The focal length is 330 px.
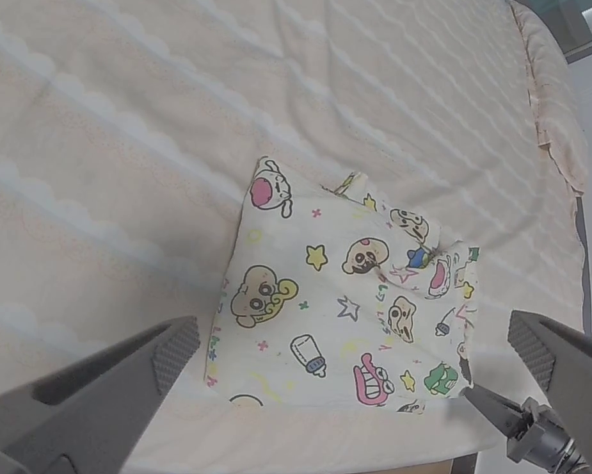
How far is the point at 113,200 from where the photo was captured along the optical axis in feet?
0.75

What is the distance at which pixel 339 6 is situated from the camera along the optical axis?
1.225 feet

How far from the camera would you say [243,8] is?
29.5cm

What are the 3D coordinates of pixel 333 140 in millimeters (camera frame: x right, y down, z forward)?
(39, -102, 342)

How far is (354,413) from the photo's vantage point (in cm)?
32.2

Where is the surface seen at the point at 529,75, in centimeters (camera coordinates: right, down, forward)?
(73.2, -48.3, 79.2)

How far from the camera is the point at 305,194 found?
29.3cm

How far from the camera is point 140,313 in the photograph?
0.759ft

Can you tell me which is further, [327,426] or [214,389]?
[327,426]

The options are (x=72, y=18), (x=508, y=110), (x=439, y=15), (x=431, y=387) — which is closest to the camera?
(x=72, y=18)

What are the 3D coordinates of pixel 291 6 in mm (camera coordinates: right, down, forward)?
(-14, -264, 327)

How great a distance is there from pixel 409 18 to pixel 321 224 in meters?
0.44

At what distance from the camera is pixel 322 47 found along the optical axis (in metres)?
0.35

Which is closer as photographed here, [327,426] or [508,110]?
[327,426]

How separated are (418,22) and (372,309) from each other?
0.51 m

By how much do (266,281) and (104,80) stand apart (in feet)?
0.66

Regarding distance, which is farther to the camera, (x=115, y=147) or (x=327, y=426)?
(x=327, y=426)

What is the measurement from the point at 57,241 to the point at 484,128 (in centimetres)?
67.7

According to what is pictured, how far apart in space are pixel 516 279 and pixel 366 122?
0.44 m

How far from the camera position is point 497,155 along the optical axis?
22.67 inches

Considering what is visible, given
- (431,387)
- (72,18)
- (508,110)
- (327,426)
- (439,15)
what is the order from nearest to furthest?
1. (72,18)
2. (327,426)
3. (431,387)
4. (439,15)
5. (508,110)

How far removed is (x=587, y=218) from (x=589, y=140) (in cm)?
32.0

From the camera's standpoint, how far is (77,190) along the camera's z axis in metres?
0.21
